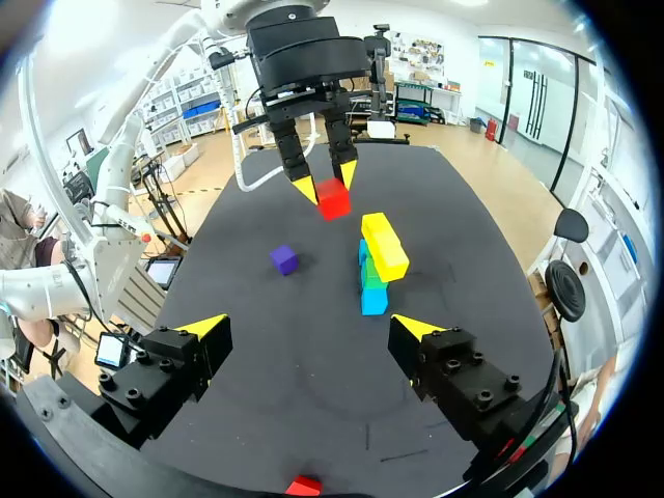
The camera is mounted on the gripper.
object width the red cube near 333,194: 1.3 inches.
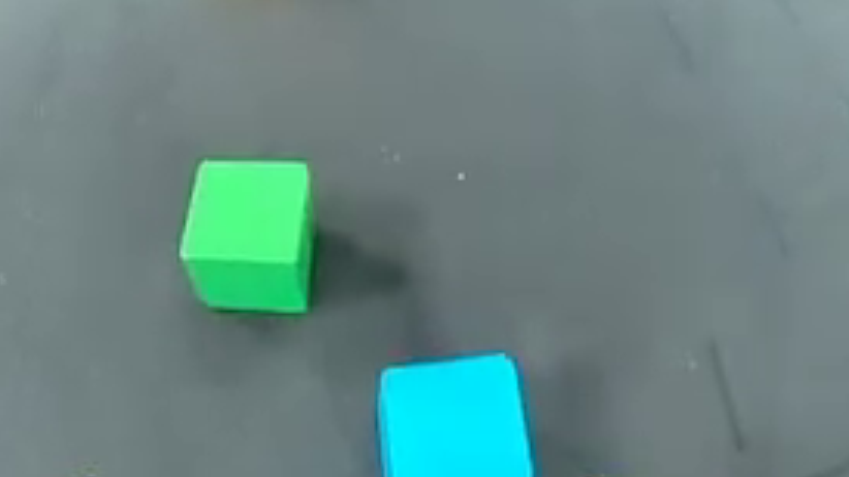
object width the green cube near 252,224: 1.2 inches.
